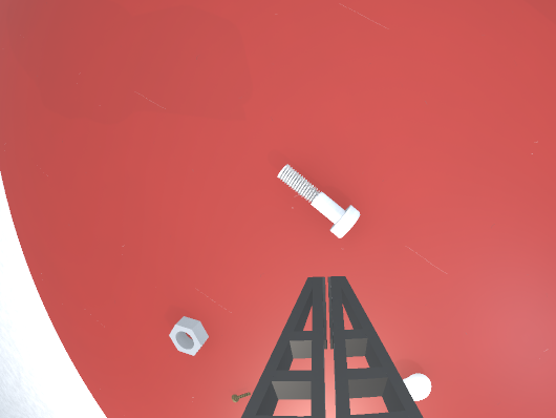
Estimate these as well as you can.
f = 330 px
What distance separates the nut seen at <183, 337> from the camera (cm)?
24.6 centimetres.
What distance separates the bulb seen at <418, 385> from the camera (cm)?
18.5 centimetres.
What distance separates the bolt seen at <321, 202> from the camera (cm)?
18.2 centimetres.
